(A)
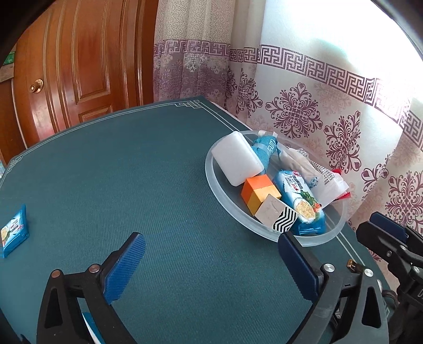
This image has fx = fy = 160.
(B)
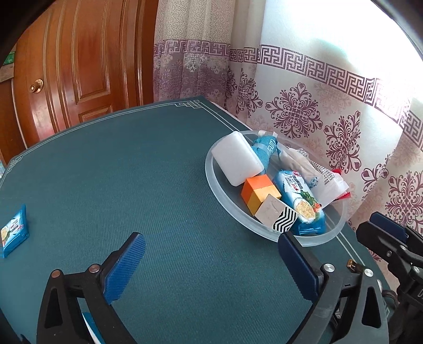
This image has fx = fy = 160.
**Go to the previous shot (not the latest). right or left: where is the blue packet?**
Right.

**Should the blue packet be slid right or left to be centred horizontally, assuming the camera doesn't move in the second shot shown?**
Left.

